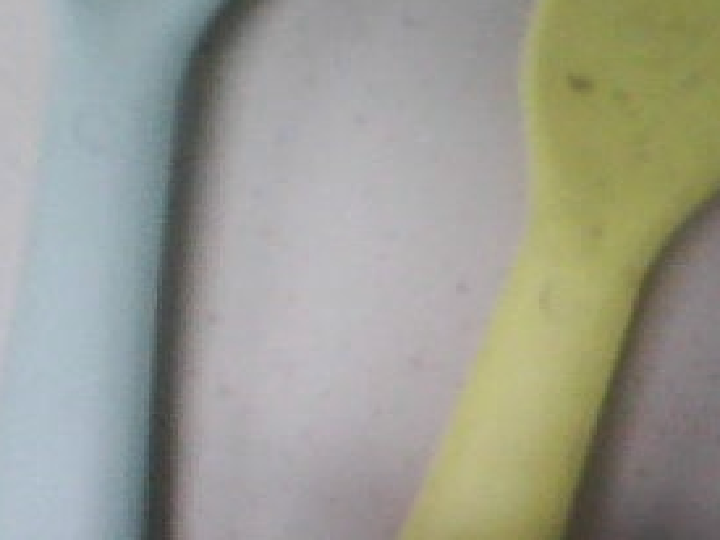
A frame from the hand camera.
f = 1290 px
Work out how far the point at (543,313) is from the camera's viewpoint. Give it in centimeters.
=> 11.1 cm
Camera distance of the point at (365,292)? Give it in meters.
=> 0.120 m
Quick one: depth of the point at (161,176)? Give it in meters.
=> 0.118 m
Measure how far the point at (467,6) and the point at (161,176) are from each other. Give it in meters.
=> 0.032 m
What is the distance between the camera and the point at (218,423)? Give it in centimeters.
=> 11.9 cm
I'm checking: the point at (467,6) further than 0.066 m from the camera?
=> yes
